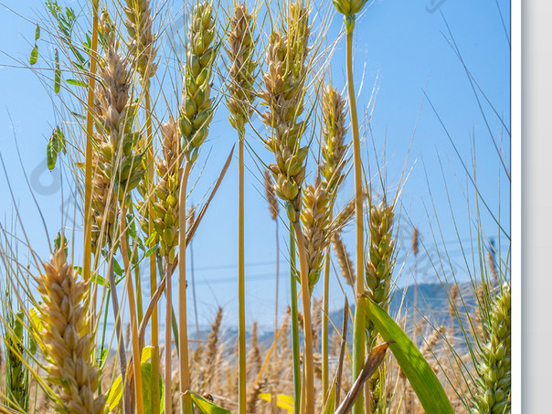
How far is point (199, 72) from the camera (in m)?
0.745
